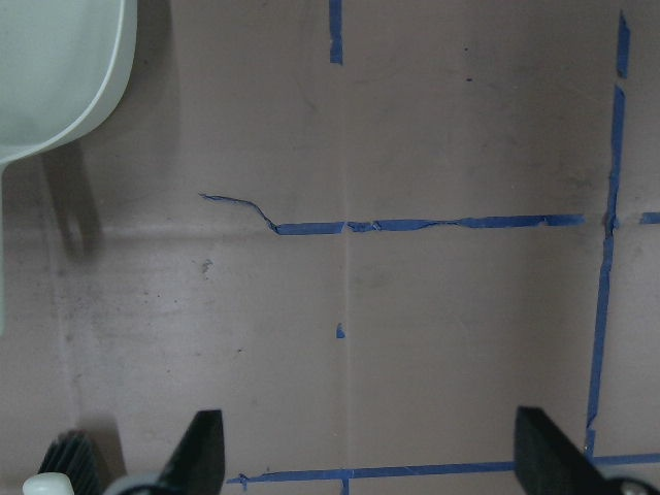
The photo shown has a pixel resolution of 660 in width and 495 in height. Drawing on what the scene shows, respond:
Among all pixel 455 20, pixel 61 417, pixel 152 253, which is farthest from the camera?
pixel 61 417

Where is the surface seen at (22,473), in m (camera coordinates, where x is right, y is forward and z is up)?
(-0.296, 0.454, -0.216)

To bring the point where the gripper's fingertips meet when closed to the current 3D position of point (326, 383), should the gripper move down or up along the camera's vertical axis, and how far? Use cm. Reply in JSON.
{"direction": "down", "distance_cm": 6.8}

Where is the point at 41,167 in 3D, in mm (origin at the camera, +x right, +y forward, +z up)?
(-242, 399, 67)

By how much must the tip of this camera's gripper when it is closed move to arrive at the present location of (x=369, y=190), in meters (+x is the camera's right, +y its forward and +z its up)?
(0.020, 0.250, 0.107)

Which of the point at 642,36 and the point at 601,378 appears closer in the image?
the point at 642,36

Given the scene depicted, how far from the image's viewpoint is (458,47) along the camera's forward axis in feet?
1.26

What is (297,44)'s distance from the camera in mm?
386

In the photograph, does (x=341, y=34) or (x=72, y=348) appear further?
(x=72, y=348)

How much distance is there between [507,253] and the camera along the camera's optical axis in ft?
1.39

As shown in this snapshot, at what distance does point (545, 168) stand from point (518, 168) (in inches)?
0.92

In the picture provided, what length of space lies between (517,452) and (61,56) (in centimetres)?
42.0

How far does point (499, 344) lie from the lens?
0.44 m

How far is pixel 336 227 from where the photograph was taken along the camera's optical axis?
0.42 metres

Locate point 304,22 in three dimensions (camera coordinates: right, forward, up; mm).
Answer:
(-22, 382, 180)

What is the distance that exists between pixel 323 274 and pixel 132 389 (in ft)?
0.67

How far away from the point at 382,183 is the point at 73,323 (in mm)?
299

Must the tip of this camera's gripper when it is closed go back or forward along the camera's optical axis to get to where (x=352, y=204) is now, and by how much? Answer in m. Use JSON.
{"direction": "forward", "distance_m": 0.252}

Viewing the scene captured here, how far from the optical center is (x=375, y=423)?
45.3 cm

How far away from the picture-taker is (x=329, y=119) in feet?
1.30

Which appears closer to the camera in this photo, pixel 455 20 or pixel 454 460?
pixel 455 20

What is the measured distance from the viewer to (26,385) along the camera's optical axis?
0.44 m

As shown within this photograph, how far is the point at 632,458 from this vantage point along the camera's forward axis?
470 millimetres

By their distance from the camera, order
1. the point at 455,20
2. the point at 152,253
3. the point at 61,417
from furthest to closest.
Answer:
the point at 61,417, the point at 152,253, the point at 455,20

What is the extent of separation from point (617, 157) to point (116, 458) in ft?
1.74

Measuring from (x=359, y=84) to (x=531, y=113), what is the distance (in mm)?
146

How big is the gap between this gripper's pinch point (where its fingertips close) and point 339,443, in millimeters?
324
